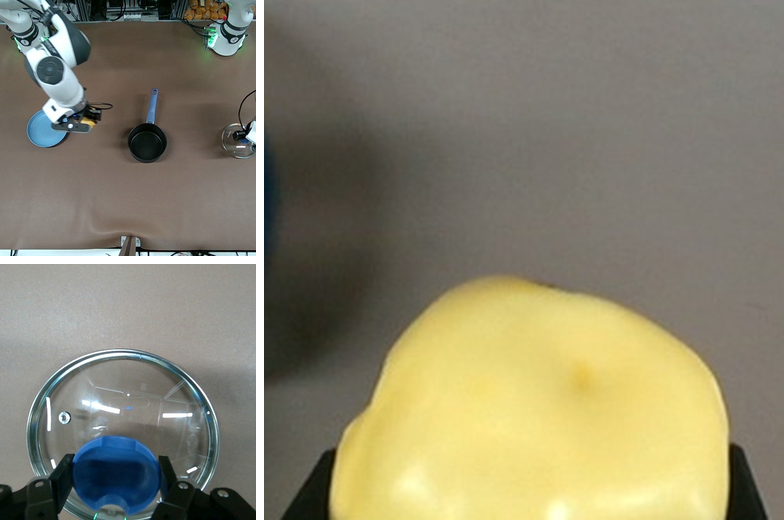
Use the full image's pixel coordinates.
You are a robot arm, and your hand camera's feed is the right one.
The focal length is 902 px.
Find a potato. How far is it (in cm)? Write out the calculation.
Location: (532, 488)
Opposite edges: (329, 494), (727, 494)
Apparent size = 727 - 329 = 398 px
Actual size ≈ 5.7 cm
Depth = focal length · actual size / apparent size = 902 · 5.7 / 398 = 12.9 cm
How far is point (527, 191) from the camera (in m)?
0.38
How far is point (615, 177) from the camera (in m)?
0.37
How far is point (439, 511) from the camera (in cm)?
11.7
